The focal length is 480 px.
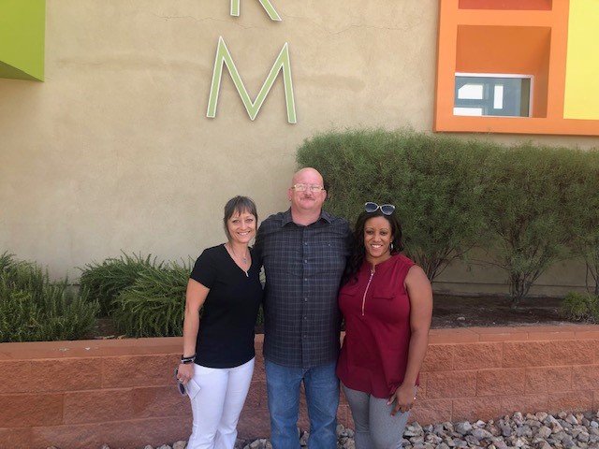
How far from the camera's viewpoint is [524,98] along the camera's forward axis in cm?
648

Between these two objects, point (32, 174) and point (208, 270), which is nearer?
point (208, 270)

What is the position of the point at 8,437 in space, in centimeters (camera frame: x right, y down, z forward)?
(-194, 142, 323)

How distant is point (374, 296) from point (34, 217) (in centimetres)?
502

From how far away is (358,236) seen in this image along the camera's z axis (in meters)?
2.67

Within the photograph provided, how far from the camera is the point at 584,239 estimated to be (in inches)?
183

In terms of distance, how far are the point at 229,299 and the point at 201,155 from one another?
376cm

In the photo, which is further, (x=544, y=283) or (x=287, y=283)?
(x=544, y=283)

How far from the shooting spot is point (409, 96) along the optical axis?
6.05 metres

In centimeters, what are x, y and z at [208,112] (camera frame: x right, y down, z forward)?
(-111, -136, 587)

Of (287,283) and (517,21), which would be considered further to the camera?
(517,21)

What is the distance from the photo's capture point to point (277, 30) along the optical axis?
592 cm

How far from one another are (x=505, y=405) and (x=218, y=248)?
277 centimetres

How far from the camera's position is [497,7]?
19.7 ft

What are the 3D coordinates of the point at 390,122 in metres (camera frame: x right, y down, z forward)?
(1.14, -1.28, 6.04)

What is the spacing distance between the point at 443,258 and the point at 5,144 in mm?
5232

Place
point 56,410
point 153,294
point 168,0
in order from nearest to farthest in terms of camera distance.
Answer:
point 56,410
point 153,294
point 168,0

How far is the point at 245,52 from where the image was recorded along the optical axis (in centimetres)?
589

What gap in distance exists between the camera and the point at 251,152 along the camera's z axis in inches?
236

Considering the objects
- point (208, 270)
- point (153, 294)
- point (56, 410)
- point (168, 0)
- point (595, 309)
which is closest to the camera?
point (208, 270)

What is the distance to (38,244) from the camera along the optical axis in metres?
5.94

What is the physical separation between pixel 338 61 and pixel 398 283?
4240 mm

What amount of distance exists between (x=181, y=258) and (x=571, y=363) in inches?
170
